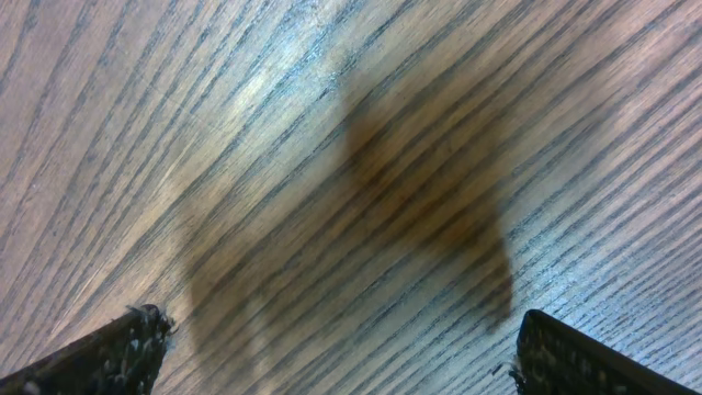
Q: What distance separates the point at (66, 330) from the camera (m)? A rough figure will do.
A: Roughly 0.12 meters.
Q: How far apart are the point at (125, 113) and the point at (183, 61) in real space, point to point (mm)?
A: Roughly 23 millimeters.
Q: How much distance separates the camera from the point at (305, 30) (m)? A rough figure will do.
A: Roughly 0.09 meters.
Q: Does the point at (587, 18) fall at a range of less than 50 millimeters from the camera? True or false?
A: False.
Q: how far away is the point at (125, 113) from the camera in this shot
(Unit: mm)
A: Roughly 99 millimeters.
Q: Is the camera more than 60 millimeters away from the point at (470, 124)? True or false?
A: True.
